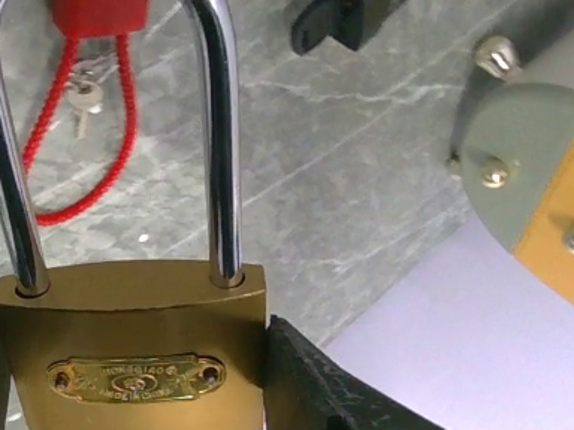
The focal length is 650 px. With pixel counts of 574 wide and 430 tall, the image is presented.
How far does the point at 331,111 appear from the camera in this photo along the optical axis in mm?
422

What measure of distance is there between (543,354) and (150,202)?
24.45 inches

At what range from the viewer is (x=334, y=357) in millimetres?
861

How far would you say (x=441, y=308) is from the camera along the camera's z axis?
858mm

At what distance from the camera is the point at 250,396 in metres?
0.143

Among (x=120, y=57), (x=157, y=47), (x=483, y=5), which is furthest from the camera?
(x=483, y=5)

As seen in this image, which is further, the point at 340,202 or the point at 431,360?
the point at 431,360

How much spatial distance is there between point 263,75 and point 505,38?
25.8 centimetres

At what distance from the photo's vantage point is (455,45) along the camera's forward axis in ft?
1.577

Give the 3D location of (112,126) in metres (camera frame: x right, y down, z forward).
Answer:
(-0.080, -0.041, 0.290)

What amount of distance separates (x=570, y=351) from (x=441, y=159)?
1.119ft

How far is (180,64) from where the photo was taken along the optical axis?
29.6 cm

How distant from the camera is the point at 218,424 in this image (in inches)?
5.70

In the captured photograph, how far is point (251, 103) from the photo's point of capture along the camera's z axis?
0.357 metres

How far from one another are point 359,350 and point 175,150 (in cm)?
58.3

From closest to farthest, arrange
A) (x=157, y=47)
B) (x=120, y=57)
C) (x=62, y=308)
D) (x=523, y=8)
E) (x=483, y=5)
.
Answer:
(x=62, y=308)
(x=120, y=57)
(x=157, y=47)
(x=483, y=5)
(x=523, y=8)

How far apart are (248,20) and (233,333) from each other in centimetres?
21.1

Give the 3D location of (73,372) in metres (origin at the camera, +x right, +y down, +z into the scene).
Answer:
(-0.045, 0.033, 0.130)

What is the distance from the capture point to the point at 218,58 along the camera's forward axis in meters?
0.105

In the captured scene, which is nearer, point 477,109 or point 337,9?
point 337,9

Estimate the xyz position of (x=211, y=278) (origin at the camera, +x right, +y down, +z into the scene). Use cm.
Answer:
(-1.6, 1.3, 13.1)

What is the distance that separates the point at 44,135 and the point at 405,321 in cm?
68.3

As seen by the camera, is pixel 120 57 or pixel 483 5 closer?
pixel 120 57
